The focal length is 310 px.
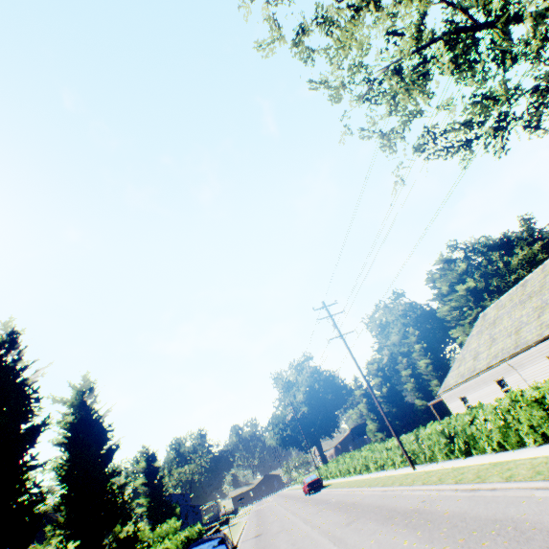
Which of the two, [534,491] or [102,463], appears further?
[102,463]

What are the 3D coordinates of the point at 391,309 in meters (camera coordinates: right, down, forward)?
(25.72, 8.00, 67.67)

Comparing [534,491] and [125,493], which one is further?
[125,493]

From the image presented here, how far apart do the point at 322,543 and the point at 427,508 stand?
421 cm

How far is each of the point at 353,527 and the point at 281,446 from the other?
6246 centimetres

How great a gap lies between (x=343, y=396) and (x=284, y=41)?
77.0 m

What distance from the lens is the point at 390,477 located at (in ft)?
61.2

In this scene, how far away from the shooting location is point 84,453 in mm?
14275

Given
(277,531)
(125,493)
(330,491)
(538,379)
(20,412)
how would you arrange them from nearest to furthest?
1. (20,412)
2. (125,493)
3. (277,531)
4. (538,379)
5. (330,491)

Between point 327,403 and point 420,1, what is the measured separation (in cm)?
6960

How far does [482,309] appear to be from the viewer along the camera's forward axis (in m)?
51.9

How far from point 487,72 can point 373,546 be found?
16.2 m

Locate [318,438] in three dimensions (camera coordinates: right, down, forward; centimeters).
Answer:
(931, 3480, 6396)

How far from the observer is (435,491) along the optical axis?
442 inches

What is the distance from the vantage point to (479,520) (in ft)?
22.9

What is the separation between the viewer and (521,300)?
2301 centimetres

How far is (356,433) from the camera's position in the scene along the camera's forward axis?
195ft

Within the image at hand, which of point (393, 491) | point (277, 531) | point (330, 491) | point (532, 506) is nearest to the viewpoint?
point (532, 506)

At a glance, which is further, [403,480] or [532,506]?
[403,480]

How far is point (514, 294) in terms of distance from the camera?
24.4 m

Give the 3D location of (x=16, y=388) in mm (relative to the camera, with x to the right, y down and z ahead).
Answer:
(-8550, 3808, 9944)

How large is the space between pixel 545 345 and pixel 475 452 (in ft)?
29.8

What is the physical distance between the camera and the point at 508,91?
11381 mm
